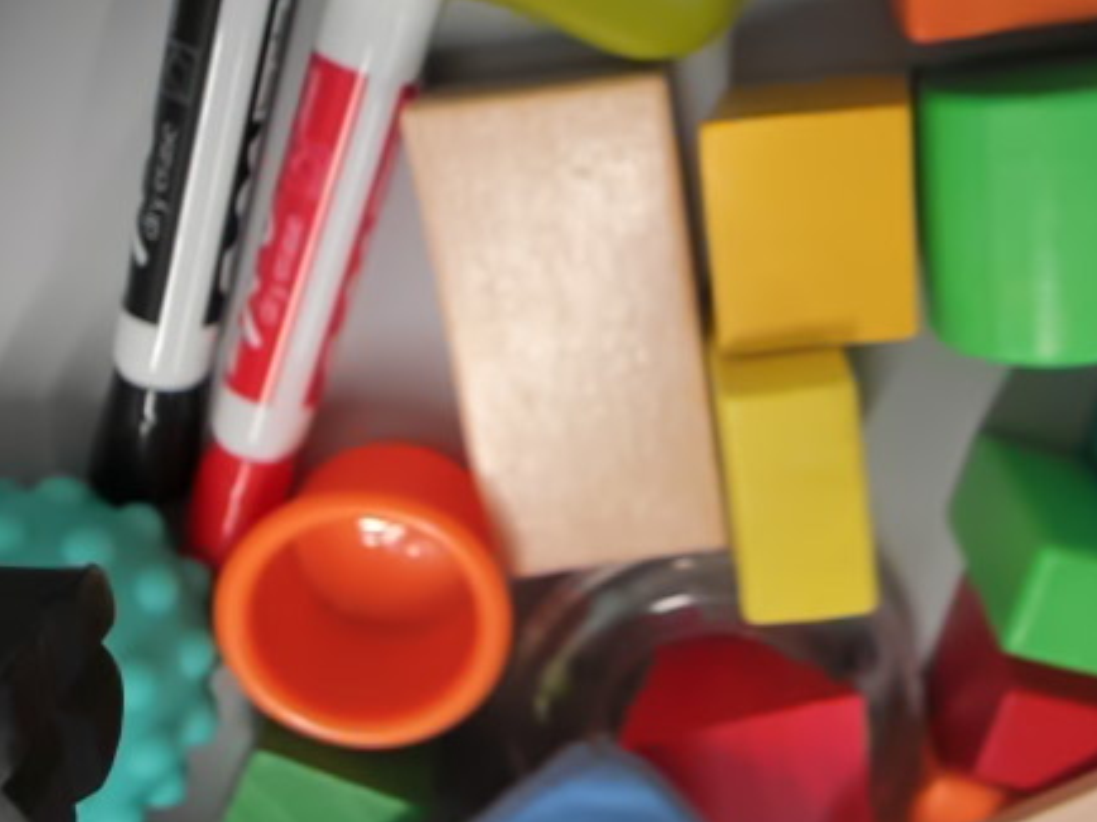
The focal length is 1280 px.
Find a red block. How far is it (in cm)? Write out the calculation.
Position in the image: (1024, 727)
Endpoints: (932, 656), (1095, 764)
Apparent span = sqrt((1095 - 932)^2 + (764 - 656)^2) = 196 px
Actual span: about 3.9 cm
Distance from the camera = focal length * actual span / apparent span = 1280 * 3.9 / 196 = 25.5 cm
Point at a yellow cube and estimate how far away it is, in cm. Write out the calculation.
Position in the image: (805, 160)
Endpoints: (706, 219), (913, 208)
Apparent span = sqrt((913 - 706)^2 + (219 - 208)^2) = 207 px
Actual span: about 3.3 cm
Distance from the camera = focal length * actual span / apparent span = 1280 * 3.3 / 207 = 20.4 cm
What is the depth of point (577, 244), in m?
0.22
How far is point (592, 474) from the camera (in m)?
0.23
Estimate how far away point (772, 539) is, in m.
0.21
